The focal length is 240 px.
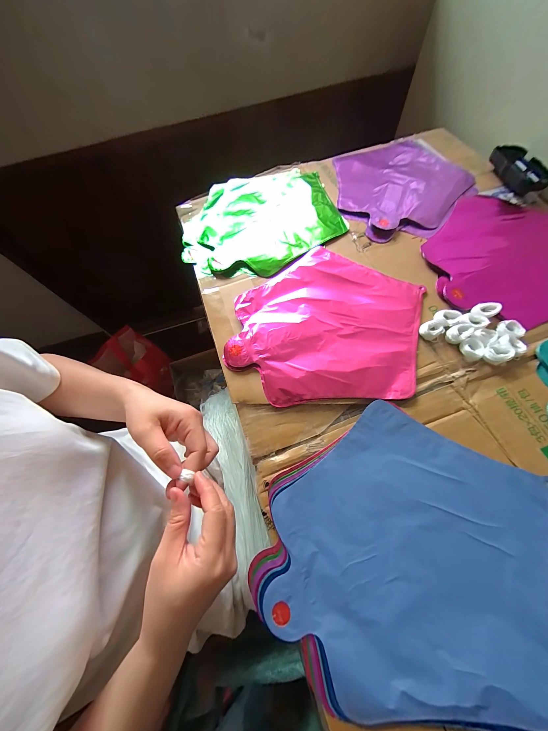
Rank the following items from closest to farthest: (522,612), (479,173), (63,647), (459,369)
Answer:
(63,647) → (522,612) → (459,369) → (479,173)

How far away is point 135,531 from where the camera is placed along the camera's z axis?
0.28m

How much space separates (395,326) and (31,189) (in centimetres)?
109.2

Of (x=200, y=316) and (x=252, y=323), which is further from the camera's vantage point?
(x=200, y=316)

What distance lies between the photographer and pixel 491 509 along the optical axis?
0.710 ft

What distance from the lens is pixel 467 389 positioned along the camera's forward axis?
263 mm

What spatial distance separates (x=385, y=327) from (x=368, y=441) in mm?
144

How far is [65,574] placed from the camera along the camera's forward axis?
0.19 meters

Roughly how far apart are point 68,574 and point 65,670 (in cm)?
5.6

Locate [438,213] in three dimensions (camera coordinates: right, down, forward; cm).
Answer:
(26.8, -24.8, 38.4)

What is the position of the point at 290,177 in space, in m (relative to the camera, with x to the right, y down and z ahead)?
(0.032, -0.358, 0.448)

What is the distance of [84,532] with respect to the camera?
0.701 ft

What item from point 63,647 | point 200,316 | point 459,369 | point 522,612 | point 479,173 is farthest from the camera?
point 200,316

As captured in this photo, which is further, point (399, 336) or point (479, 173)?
point (479, 173)

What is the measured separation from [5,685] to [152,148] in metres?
0.97

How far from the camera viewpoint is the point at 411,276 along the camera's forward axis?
1.092 feet

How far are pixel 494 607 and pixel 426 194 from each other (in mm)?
540

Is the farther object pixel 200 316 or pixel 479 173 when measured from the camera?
pixel 200 316

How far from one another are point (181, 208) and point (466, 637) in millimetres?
665

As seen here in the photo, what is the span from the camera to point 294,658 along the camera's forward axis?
356 mm

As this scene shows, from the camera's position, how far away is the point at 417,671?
0.18 meters

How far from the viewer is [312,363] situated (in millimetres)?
284

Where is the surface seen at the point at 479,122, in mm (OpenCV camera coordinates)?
(609, -720, 700)
